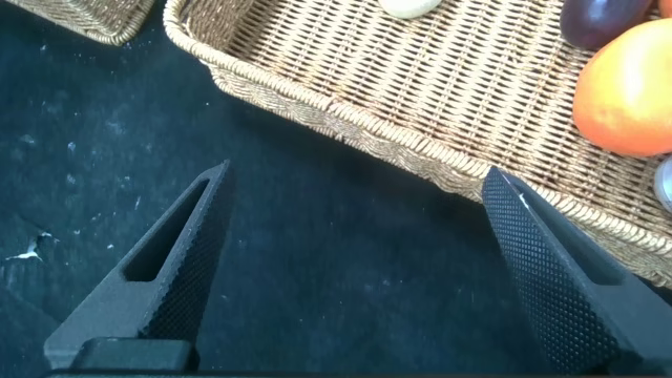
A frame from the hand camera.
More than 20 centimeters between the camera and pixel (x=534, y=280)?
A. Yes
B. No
B
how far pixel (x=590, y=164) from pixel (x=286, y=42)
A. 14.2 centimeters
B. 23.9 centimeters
B
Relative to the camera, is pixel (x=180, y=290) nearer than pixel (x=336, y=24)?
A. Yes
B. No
A
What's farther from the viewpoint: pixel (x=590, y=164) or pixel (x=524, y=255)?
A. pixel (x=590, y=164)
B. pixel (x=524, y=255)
A
